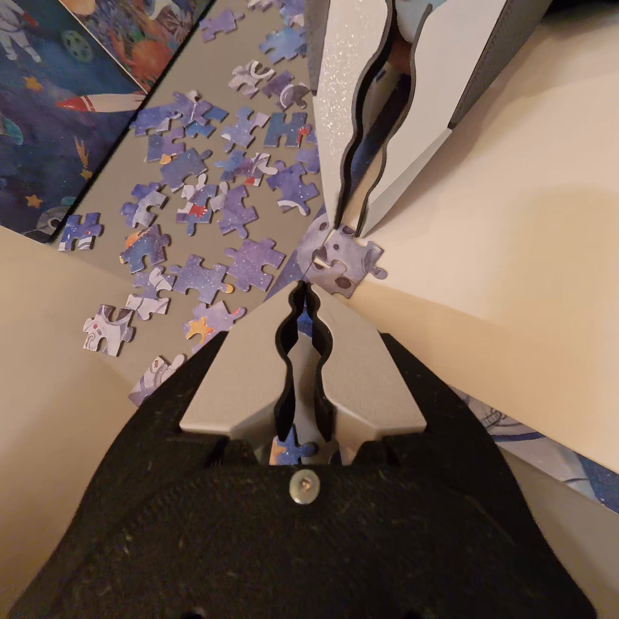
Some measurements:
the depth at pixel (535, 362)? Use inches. 5.1in.
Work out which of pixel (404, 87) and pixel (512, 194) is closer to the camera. Pixel (512, 194).
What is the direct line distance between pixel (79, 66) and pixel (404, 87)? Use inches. 9.2in.
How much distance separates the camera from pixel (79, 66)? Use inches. 7.4in.
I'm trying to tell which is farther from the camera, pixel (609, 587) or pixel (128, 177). Pixel (128, 177).
